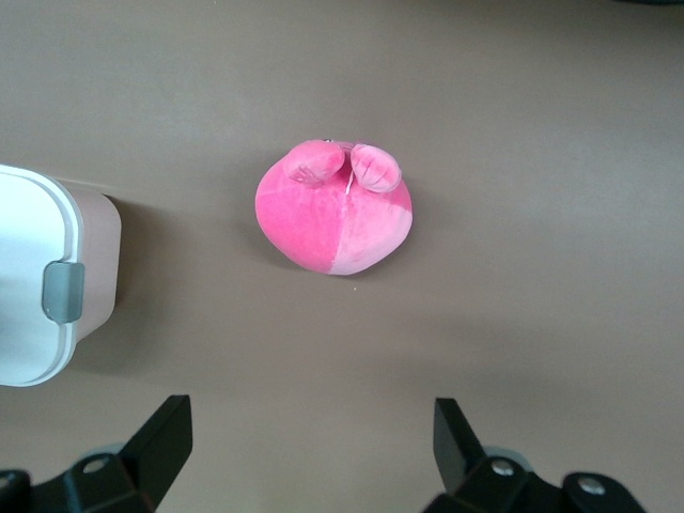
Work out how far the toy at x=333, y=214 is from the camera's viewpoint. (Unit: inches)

Roughly 17.2 inches from the viewpoint.

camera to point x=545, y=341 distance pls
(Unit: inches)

Around 23.6 inches.

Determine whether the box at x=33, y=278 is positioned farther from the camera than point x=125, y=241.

no

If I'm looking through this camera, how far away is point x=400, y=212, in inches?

Its depth is about 18.8 inches.

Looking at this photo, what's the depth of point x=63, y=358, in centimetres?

Approximately 44.4 centimetres.

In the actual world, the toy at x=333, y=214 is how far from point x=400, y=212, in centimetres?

Somewhere around 8.6 centimetres.

